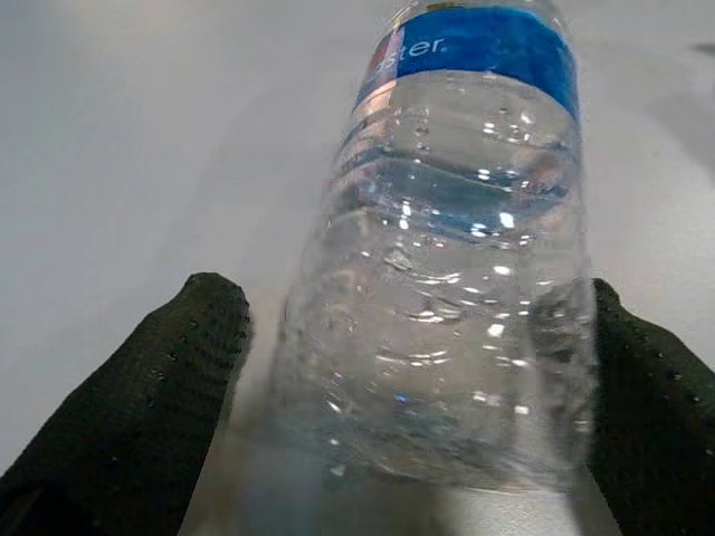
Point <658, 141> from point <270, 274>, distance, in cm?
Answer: About 12 centimetres.
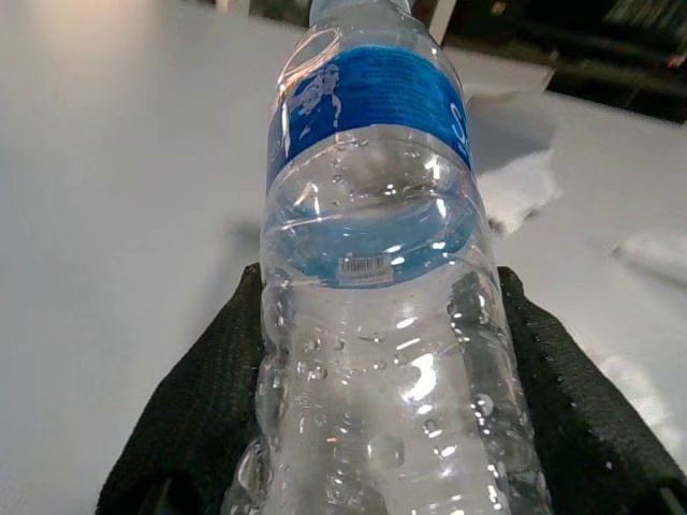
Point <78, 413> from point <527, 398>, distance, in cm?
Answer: About 13 centimetres.
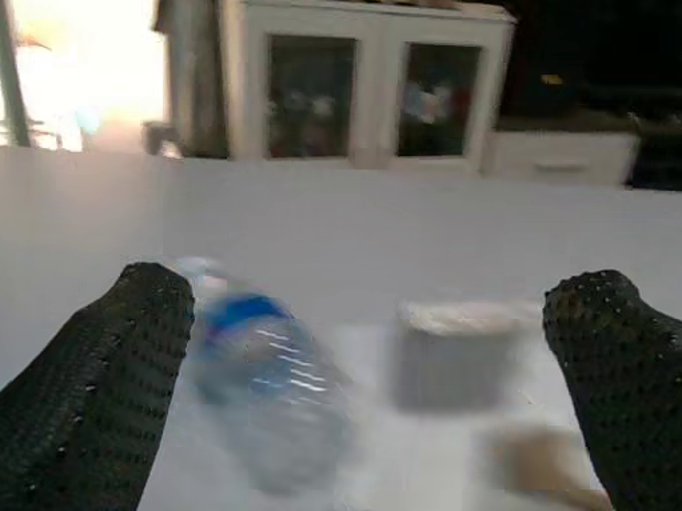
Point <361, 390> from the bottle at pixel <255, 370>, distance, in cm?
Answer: About 7 centimetres.
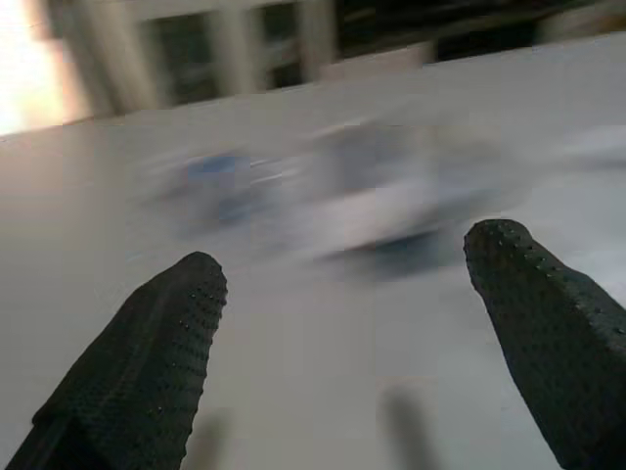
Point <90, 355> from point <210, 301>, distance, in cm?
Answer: About 3 centimetres.
